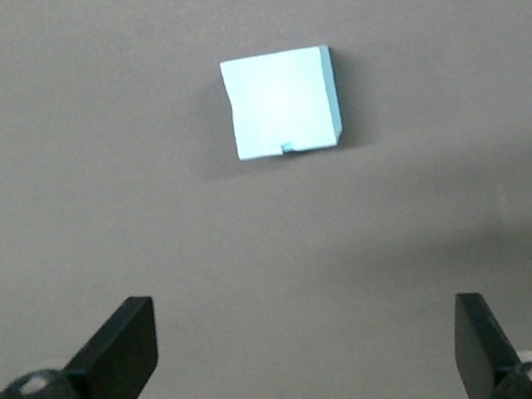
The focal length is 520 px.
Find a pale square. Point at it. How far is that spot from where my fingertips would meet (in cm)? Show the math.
Where the fingertips would meet: at (307, 328), depth ≈ 16.4 cm
Pale square: at (283, 101), depth ≈ 30.7 cm
Forward = object depth − fingertip depth = 30.7 − 16.4 = 14.3 cm
Right of the fingertips ≈ -2.3 cm
Down from the fingertips ≈ -8.2 cm
Distance = √(forward² + right² + down²) = √(14.3² + (-2.3)² + (-8.2)²) = 16.6 cm
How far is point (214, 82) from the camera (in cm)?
36.1
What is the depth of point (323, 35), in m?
0.352
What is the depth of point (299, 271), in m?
0.379
